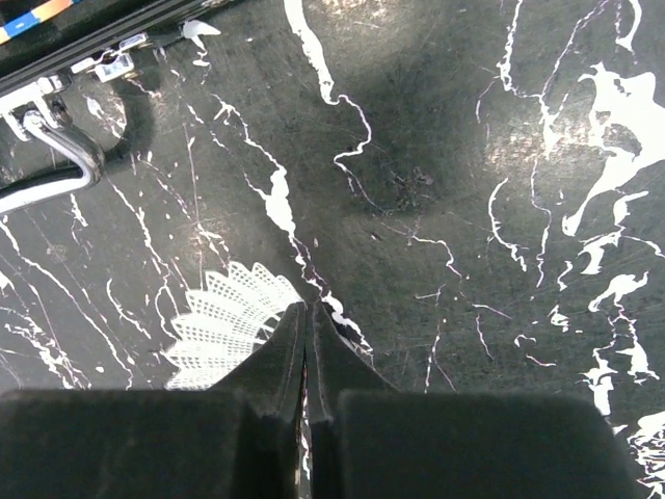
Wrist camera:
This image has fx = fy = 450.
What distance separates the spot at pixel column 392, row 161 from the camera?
16.7 cm
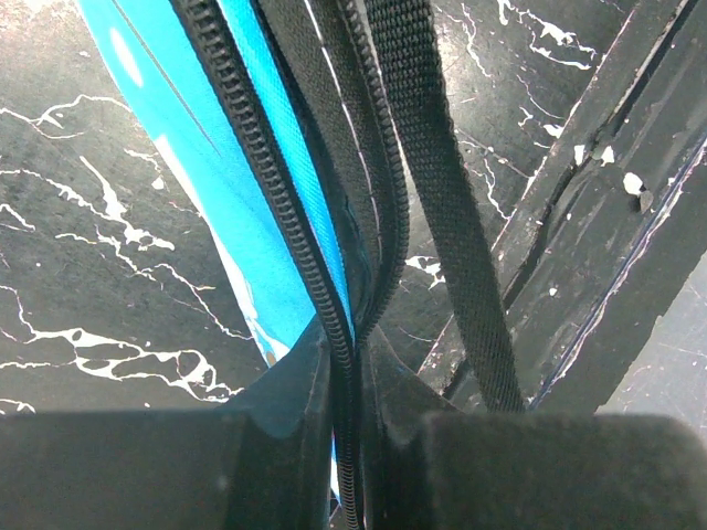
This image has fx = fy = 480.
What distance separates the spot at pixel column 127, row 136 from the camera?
24.7 cm
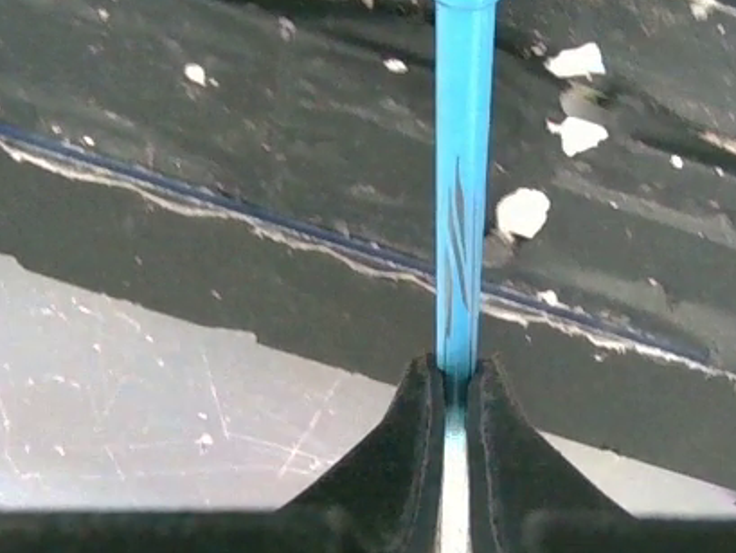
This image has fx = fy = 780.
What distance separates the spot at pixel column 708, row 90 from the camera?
16.8 cm
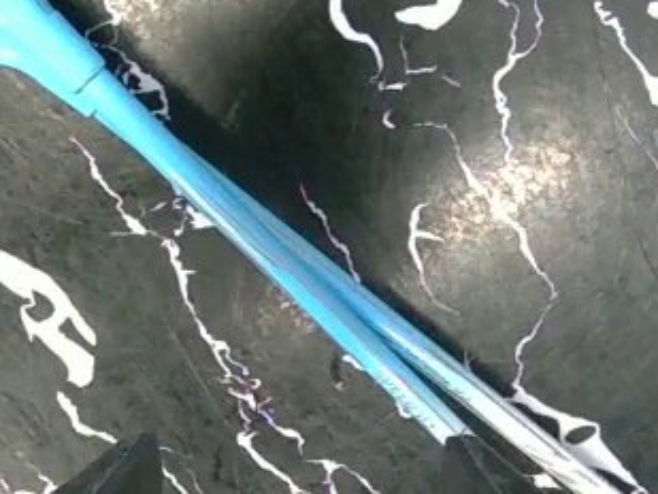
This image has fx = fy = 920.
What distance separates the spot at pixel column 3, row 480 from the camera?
22.1 cm
